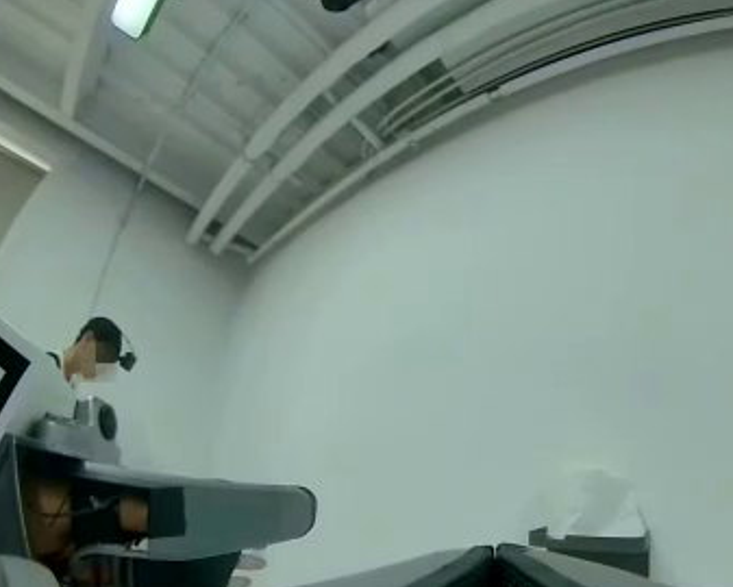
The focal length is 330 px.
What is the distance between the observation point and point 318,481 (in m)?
0.91

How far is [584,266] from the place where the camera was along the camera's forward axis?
588 mm

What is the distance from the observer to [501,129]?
1.11 m

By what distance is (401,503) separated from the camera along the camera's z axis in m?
0.65

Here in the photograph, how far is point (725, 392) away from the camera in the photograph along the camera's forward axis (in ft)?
0.90

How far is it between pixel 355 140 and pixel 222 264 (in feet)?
4.40

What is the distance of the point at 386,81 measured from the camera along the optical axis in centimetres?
128.3

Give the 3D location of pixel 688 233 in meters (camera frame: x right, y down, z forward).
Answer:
(0.589, -0.159, 0.440)

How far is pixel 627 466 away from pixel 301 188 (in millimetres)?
1980

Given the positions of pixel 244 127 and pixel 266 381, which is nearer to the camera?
pixel 266 381

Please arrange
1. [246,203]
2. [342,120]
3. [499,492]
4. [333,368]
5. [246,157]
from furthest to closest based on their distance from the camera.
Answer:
[246,203], [246,157], [342,120], [333,368], [499,492]

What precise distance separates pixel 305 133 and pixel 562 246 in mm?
1317

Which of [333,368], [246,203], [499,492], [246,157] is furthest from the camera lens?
[246,203]

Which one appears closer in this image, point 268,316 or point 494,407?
point 494,407

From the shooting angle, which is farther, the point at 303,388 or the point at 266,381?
the point at 266,381

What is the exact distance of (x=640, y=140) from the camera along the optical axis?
0.64 metres

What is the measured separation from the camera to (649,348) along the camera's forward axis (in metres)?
0.40

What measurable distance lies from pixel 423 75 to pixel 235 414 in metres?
1.74

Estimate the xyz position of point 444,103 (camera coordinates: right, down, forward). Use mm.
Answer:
(282, -844, 1393)

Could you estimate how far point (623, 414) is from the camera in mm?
387

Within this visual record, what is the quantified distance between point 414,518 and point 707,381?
0.64 m

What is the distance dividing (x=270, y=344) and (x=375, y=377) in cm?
85.3

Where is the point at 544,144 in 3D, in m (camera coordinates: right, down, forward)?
(0.496, -0.483, 0.894)
